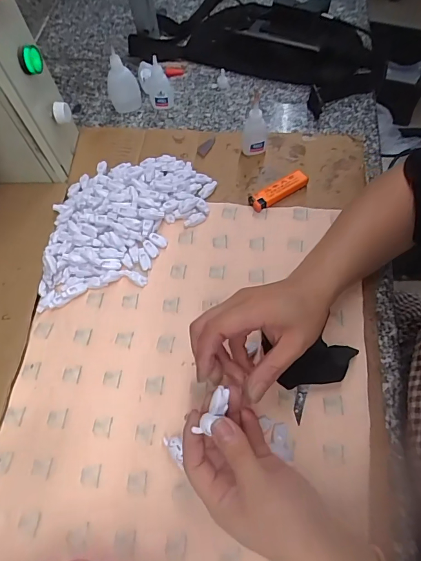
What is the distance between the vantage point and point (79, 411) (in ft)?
1.271

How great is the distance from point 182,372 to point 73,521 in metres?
0.160

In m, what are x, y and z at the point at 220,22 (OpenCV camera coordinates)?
(0.016, -0.414, 0.621)

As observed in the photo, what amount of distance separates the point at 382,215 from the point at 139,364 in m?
0.285

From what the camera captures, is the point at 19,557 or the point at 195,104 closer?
the point at 19,557

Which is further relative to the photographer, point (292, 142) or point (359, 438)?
point (292, 142)

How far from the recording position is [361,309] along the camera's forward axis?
413 mm

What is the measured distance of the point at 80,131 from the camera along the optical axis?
561 millimetres

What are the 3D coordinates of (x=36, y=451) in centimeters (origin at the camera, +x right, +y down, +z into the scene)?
(-16.7, 16.4, 37.0)

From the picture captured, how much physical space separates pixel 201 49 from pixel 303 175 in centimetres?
29.7

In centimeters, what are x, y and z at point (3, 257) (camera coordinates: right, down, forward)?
(-24.1, -2.7, 45.0)

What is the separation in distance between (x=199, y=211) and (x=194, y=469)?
0.299 m

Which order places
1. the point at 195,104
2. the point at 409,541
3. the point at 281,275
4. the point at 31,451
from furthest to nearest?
the point at 195,104
the point at 281,275
the point at 31,451
the point at 409,541

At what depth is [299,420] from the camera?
14.59 inches

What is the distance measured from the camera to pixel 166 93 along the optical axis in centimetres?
55.8

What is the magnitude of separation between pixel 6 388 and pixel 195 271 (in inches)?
9.08

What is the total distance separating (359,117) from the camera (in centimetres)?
54.3

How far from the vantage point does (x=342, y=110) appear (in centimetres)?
55.1

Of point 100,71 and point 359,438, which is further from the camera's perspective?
point 100,71

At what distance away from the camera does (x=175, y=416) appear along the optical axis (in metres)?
0.382

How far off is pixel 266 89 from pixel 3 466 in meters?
0.584

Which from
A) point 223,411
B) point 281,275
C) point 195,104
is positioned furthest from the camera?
point 195,104

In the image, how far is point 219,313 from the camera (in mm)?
297
